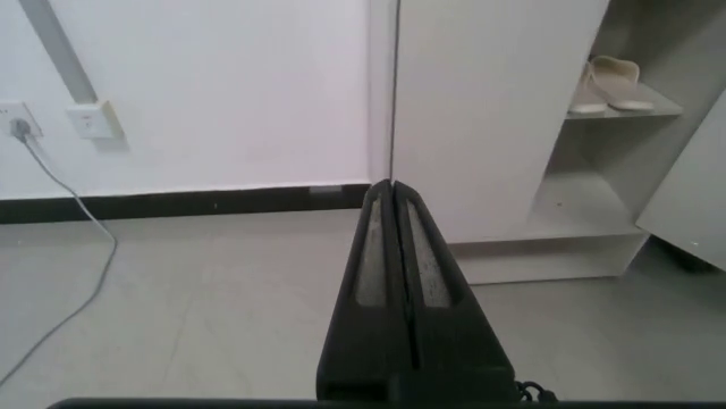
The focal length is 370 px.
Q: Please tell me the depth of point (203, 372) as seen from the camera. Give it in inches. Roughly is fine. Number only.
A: 24
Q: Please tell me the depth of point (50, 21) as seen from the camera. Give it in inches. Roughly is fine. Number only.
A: 24
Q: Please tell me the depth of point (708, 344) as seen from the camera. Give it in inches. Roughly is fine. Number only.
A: 26
